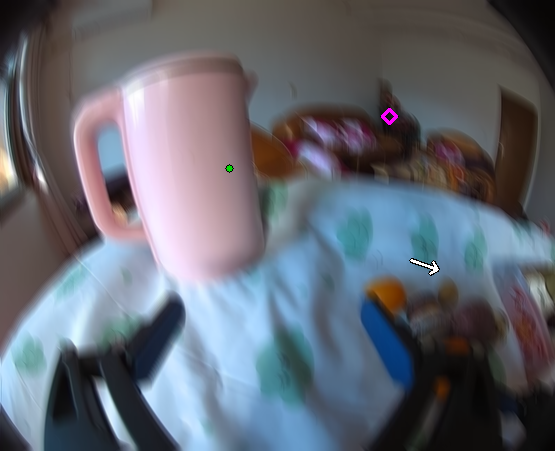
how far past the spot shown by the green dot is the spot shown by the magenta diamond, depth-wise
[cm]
I'd say 287cm.
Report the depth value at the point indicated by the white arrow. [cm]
20cm.
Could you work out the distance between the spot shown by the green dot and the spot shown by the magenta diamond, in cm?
425cm or so.
